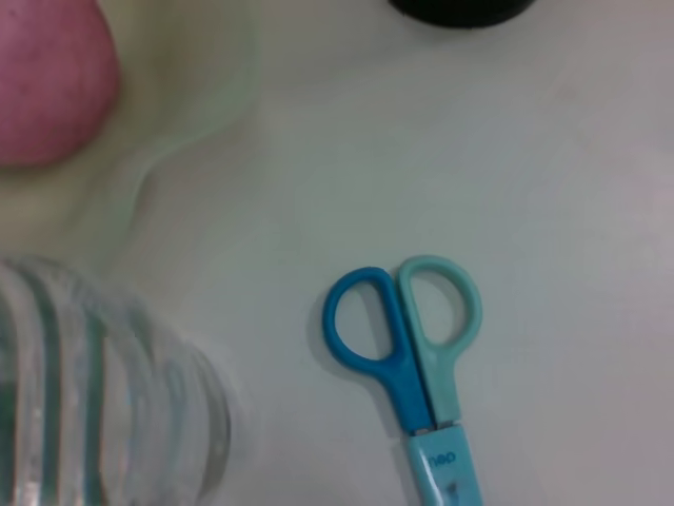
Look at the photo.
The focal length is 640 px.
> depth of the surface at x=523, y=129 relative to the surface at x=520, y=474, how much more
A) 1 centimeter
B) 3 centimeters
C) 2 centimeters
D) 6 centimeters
B) 3 centimeters
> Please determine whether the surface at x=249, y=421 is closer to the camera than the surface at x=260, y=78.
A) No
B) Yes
B) Yes
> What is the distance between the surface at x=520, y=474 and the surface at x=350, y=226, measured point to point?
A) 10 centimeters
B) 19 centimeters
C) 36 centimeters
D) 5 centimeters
A) 10 centimeters
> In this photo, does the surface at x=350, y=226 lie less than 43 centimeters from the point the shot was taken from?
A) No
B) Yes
B) Yes
